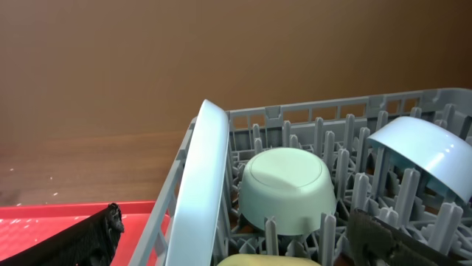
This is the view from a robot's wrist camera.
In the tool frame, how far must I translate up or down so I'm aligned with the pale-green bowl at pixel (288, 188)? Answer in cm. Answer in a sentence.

The up/down move of the end effector in its own frame that lines it up with the pale-green bowl at pixel (288, 188) is 8.4 centimetres down.

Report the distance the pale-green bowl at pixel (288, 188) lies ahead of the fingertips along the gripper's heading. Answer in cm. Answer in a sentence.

That'd be 12.9 centimetres.

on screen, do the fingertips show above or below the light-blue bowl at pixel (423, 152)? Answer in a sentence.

The fingertips appear below the light-blue bowl at pixel (423, 152) in the photo.

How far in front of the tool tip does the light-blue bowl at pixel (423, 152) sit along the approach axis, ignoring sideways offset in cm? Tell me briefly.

Roughly 14.4 centimetres.

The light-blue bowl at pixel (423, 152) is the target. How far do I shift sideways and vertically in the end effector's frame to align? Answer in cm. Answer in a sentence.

It's 19.5 centimetres to the right and 5.0 centimetres down.

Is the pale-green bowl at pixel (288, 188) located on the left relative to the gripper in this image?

nope

